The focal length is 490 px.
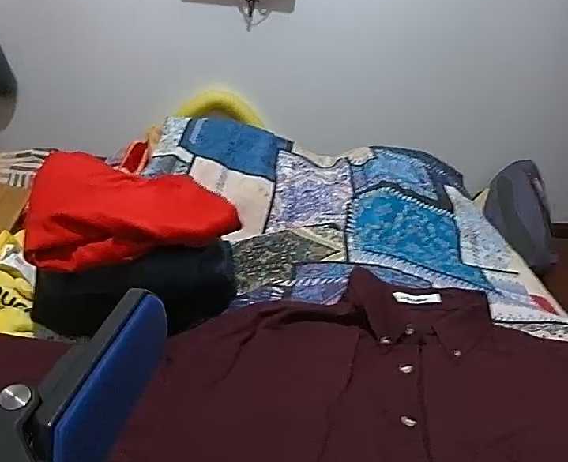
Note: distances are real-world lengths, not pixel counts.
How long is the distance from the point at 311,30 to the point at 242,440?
1510 mm

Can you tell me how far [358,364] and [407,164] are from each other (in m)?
0.658

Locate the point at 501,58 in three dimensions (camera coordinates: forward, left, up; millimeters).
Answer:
(1656, -837, 664)

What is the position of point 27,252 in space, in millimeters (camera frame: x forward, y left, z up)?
(463, 274, -31)

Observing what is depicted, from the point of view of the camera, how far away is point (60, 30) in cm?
154.0

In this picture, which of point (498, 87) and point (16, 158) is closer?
point (16, 158)

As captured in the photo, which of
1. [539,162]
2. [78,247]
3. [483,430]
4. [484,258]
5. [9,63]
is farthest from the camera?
[539,162]

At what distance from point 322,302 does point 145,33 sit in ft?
4.491

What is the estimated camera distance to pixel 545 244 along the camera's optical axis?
1.663 m

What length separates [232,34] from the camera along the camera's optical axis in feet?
5.221

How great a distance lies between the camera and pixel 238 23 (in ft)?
5.170

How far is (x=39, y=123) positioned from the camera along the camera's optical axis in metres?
1.692

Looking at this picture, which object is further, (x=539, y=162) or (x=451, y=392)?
(x=539, y=162)

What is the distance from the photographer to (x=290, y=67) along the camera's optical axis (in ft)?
5.432

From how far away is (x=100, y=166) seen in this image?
63.3cm

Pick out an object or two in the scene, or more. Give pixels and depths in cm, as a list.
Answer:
- patchwork quilt (389,208): 87.5 cm
- dark maroon button-up shirt (369,445): 36.0 cm

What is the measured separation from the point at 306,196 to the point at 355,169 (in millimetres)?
138

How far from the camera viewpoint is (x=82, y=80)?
163.2 centimetres
